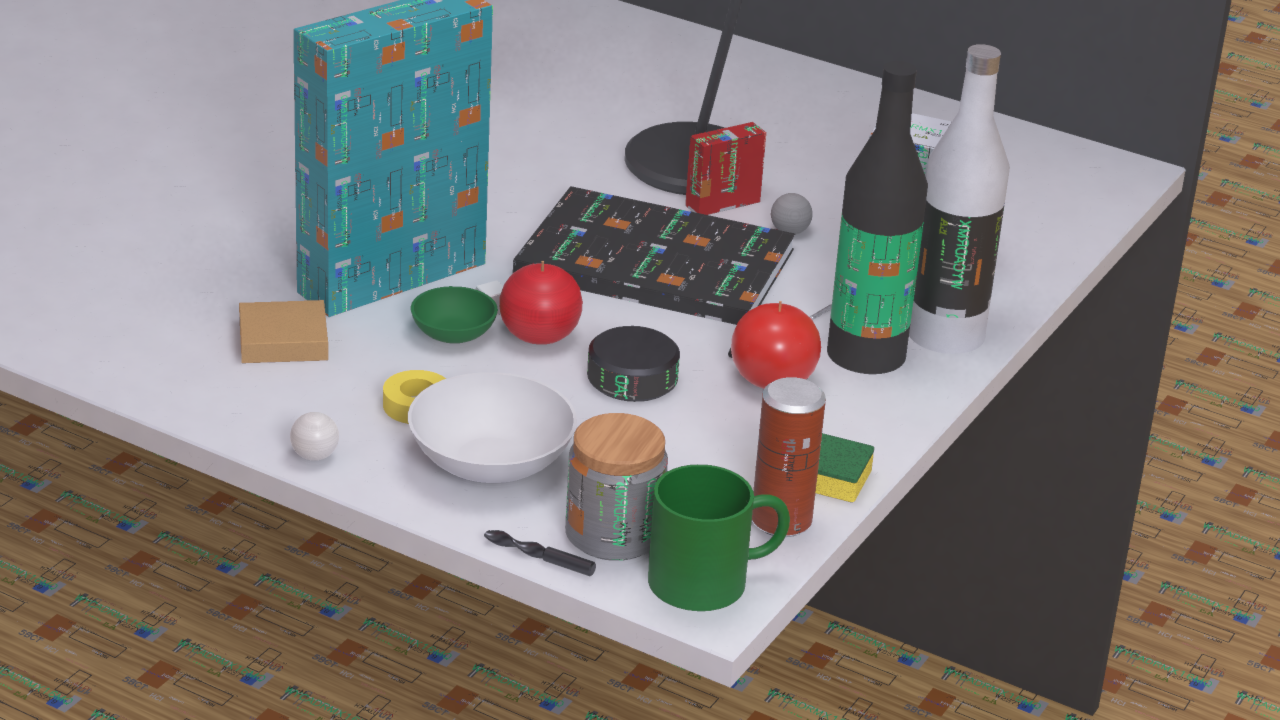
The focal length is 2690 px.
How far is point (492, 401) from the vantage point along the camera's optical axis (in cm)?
241.7

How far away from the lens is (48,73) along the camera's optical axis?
9.745ft

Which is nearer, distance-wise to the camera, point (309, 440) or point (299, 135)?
point (309, 440)

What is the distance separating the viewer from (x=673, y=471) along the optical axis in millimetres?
2218

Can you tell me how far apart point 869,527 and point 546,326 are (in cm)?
37.1

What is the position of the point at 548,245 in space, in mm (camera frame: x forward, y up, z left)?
(2671, 114, 91)

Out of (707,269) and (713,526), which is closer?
(713,526)

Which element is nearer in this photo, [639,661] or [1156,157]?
[1156,157]

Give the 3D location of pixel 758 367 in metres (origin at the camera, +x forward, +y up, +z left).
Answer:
(2.461, -0.007, -0.109)

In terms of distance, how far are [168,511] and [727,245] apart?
3.909ft

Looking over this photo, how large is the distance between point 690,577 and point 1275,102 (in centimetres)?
293.9

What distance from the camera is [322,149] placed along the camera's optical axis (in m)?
2.48

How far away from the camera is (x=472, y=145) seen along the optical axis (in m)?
2.58

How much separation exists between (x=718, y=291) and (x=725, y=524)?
0.49 m

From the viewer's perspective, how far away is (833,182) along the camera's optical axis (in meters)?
2.86

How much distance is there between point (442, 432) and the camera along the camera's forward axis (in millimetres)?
2389

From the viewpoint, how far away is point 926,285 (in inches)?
100.35
